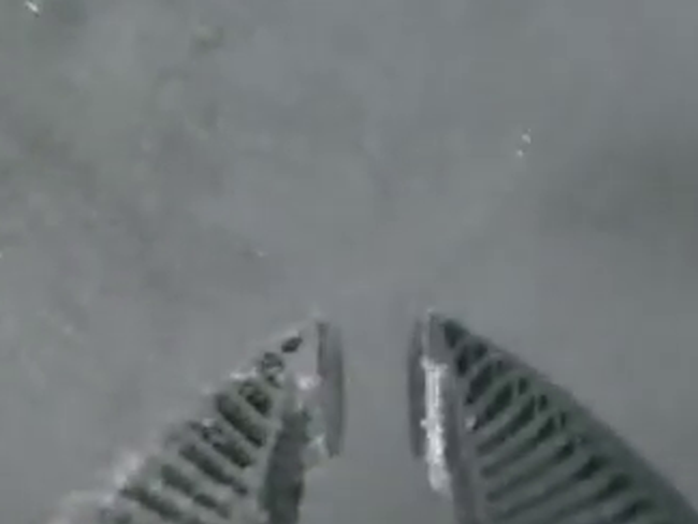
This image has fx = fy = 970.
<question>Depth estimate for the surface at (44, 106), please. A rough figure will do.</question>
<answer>188 millimetres</answer>
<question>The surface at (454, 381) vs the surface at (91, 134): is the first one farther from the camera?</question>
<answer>no</answer>
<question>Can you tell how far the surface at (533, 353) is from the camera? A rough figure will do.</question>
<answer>211 millimetres</answer>
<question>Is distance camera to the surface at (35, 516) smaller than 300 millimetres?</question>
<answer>yes</answer>
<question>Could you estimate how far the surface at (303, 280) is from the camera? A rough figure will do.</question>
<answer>203 millimetres</answer>
